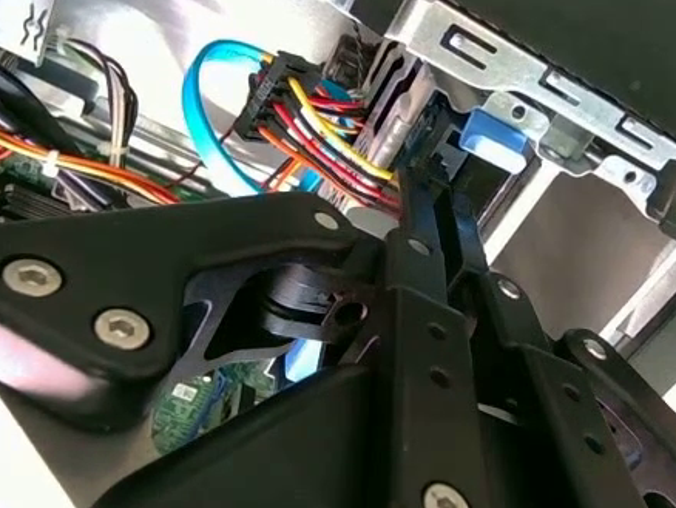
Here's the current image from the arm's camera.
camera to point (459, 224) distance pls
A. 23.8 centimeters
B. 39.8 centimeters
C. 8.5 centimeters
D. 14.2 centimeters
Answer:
D
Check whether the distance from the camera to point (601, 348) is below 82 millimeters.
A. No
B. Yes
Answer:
A
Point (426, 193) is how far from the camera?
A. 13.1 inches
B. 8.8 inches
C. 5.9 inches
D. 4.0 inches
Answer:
C
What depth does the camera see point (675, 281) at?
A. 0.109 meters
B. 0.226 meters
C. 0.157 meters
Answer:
C
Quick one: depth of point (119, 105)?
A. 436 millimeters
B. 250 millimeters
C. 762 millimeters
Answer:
B
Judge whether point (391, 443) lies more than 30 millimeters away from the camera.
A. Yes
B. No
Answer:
A
